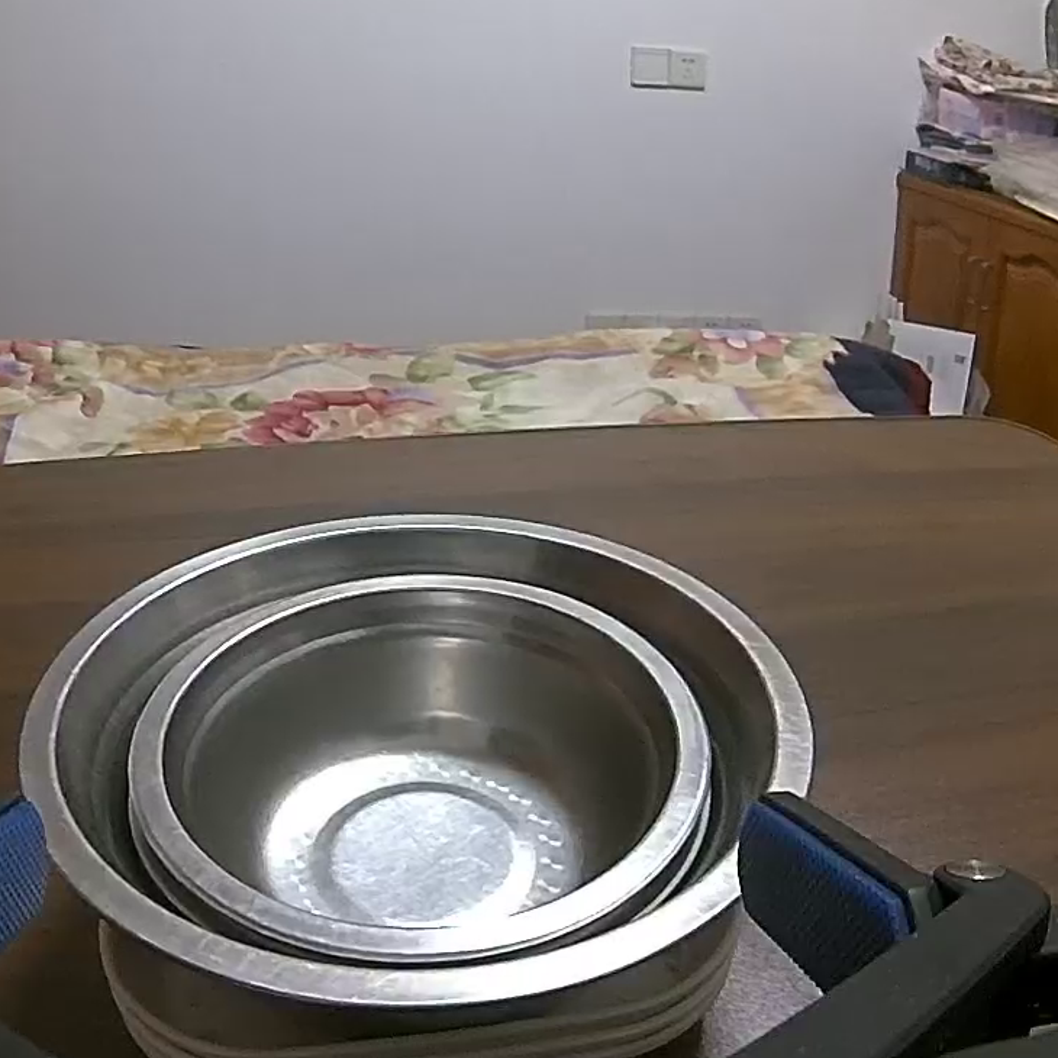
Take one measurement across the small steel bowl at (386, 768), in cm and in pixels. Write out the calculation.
True size ≈ 13.5 cm
Edges: (129, 768), (709, 768)
Size in pixels = 709 - 129 = 580 px
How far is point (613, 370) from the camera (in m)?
1.54
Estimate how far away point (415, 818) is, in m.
0.28
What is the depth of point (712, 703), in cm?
26.1
